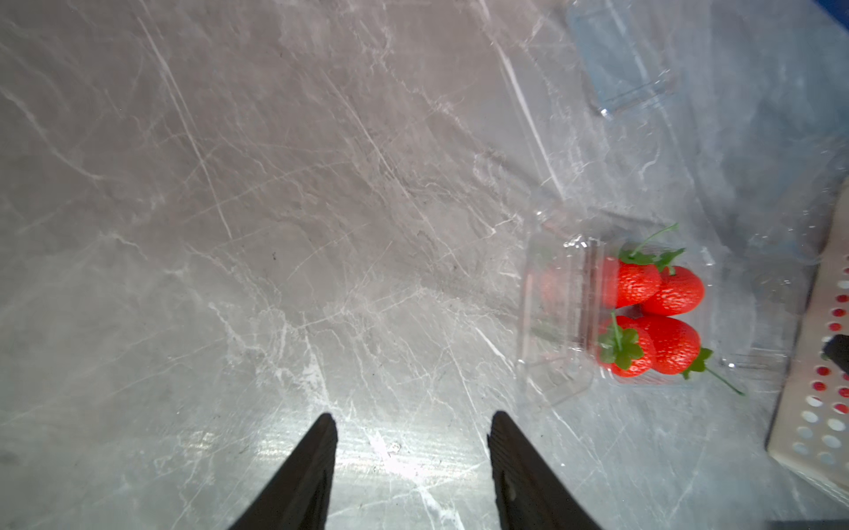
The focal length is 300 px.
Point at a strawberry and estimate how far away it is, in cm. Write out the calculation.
Location: (679, 295)
Edges: (662, 315), (691, 271)
Apparent size = sqrt((691 - 662)^2 + (315 - 271)^2) = 53 px
Physical size: about 3.8 cm
Distance from the camera = focal length * physical size / apparent size = 300 * 3.8 / 53 = 21.5 cm
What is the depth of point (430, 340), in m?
0.203
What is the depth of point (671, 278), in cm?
22.5
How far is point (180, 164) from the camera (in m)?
0.166
